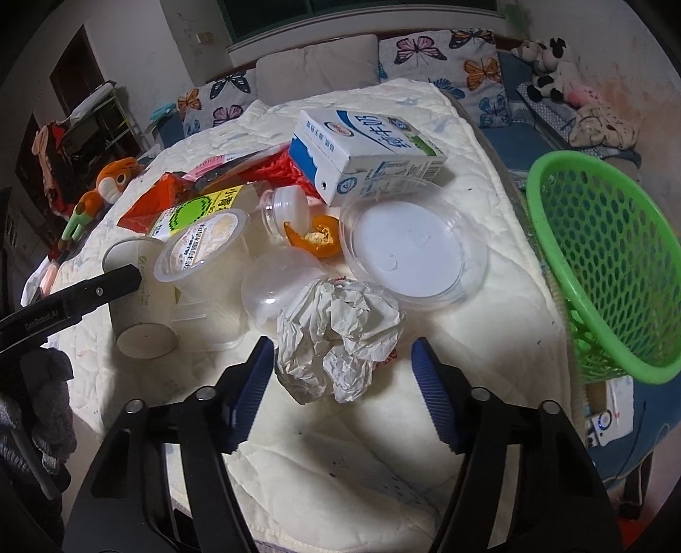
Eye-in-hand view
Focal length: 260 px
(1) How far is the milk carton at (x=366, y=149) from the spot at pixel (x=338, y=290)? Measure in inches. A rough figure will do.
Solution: approx. 4 in
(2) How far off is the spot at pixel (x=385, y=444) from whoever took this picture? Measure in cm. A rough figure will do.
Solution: approx. 11 cm
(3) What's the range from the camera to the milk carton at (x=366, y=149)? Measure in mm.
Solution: approx. 143 mm
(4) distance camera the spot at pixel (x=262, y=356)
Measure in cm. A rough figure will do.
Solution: approx. 10 cm
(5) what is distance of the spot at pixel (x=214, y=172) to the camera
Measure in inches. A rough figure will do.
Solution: approx. 8 in
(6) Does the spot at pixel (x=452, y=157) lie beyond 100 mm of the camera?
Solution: yes
